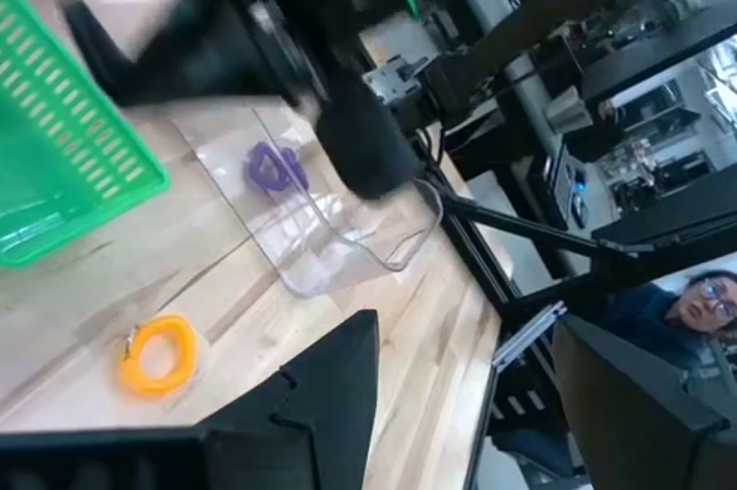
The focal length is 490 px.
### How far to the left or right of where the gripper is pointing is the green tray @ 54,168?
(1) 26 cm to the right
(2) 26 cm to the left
(2) 26 cm to the left

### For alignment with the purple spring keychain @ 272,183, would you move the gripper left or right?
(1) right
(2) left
(2) left

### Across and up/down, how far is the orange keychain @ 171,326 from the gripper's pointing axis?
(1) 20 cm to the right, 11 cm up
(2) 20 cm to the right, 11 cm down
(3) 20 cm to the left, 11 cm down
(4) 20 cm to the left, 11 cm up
(3) 20 cm to the left, 11 cm down

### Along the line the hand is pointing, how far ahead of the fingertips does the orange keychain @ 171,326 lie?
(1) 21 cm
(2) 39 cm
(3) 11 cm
(1) 21 cm

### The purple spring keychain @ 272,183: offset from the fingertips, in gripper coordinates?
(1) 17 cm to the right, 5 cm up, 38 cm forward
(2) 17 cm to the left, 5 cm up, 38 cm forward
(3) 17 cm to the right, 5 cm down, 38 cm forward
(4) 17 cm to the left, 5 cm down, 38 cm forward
(4) 17 cm to the left, 5 cm down, 38 cm forward

